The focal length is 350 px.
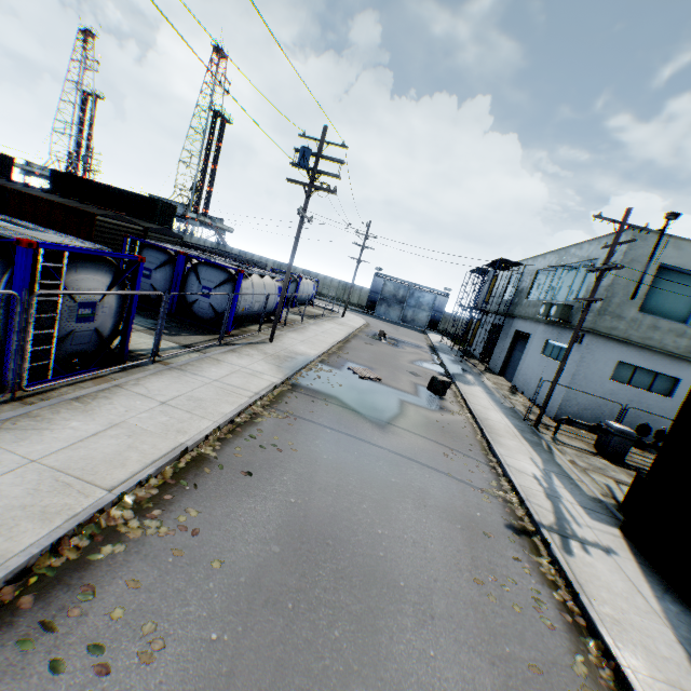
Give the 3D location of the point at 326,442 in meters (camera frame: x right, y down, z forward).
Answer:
(-0.50, 2.54, 9.09)

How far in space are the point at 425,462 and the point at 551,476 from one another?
4.38 meters

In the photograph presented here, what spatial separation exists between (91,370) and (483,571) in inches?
382

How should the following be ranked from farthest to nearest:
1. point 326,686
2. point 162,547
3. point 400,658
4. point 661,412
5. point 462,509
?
point 661,412 → point 462,509 → point 162,547 → point 400,658 → point 326,686

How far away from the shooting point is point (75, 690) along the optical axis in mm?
3137

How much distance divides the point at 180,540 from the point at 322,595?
2154mm

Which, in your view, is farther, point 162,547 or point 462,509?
point 462,509

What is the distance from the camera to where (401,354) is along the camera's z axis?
1005 inches

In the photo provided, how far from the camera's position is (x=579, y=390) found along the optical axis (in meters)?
15.8

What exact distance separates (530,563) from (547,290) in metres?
21.5

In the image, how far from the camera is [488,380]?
80.3ft

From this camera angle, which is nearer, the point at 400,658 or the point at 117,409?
the point at 400,658

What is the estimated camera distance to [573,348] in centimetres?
1805

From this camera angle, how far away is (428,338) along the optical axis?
42.3 meters

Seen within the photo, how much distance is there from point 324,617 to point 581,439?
16.2 metres

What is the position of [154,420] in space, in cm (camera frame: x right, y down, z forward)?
(-407, 160, 737)

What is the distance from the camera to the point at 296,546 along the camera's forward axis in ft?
17.9

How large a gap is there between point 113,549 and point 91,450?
210 centimetres

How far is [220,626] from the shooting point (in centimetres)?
401

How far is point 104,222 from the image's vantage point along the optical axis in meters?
17.5

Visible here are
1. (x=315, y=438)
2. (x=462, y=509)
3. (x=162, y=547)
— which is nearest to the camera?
(x=162, y=547)

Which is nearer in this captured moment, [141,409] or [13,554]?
[13,554]

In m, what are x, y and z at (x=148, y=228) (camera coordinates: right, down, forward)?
(-11.50, -6.84, 20.17)
